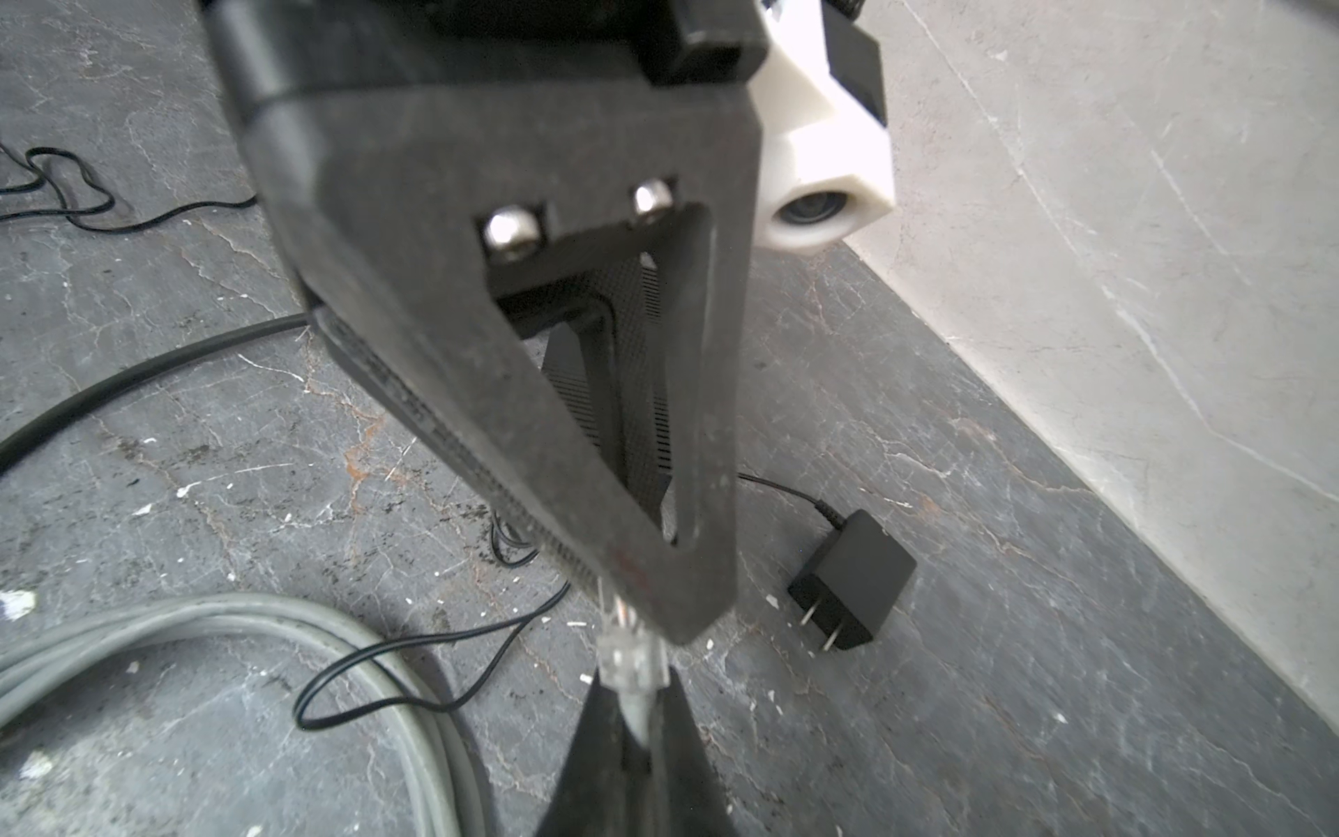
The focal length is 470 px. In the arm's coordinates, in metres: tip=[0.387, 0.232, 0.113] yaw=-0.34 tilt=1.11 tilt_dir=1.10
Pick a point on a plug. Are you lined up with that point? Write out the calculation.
Plug: pixel (848, 585)
Spot straight below the gripper: (562, 732)
Offset right in the picture ≈ 0.118 m
Offset up in the picture ≈ 0.051 m
Picture right, in the arm's axes = (cos(yaw), sin(yaw)) = (cos(-0.34), sin(-0.34)) = (0.943, -0.333)
Picture up, in the arm's axes = (-sin(yaw), cos(yaw)) = (0.333, 0.943)
Move = offset right × picture right + offset up × picture up = 0.118 × (0.943, -0.333) + 0.051 × (0.333, 0.943) = (0.128, 0.009) m
New position = tip + move = (0.387, 0.232) + (0.128, 0.009) = (0.515, 0.241) m
Distance to move = √(0.128² + 0.009²) = 0.128 m
Lined up (within 0.02 m)? 0.128 ≥ 0.02, so no
